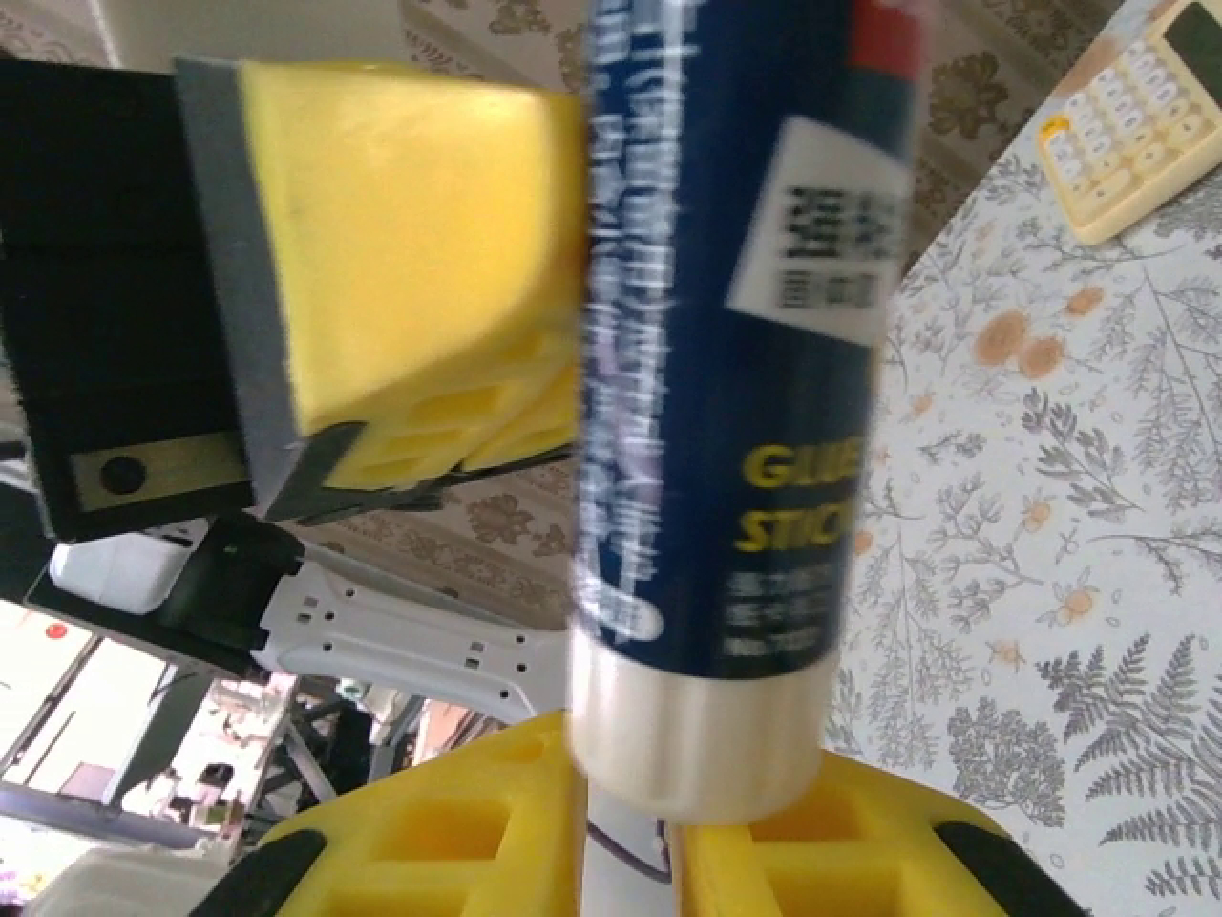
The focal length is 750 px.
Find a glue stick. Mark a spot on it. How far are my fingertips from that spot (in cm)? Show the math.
Where the fingertips would meet: at (626, 742), depth ≈ 9.3 cm
Glue stick: at (753, 123), depth ≈ 4.9 cm
Forward = object depth - fingertip depth = 4.9 - 9.3 = -4.4 cm
Right of the fingertips ≈ 0.8 cm
Down from the fingertips ≈ -5.8 cm
Distance = √(forward² + right² + down²) = √((-4.4)² + 0.8² + (-5.8)²) = 7.3 cm
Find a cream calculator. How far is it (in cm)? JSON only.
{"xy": [1131, 138], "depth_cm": 42.7}
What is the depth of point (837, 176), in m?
0.051
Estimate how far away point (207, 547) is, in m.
0.430
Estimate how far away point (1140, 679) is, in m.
0.323
